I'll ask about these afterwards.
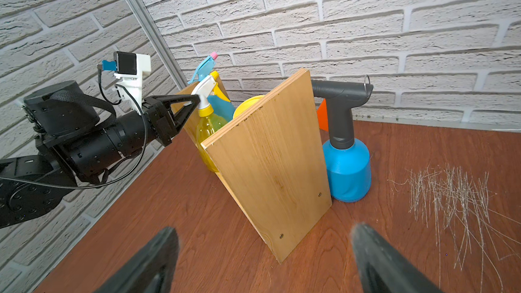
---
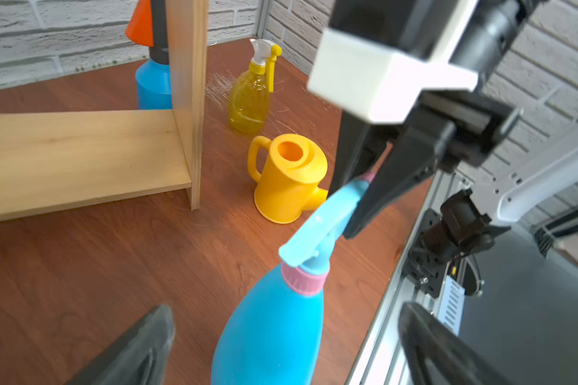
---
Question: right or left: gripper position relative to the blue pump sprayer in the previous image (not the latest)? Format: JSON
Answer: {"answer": "left"}

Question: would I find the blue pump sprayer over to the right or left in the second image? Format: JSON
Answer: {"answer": "left"}

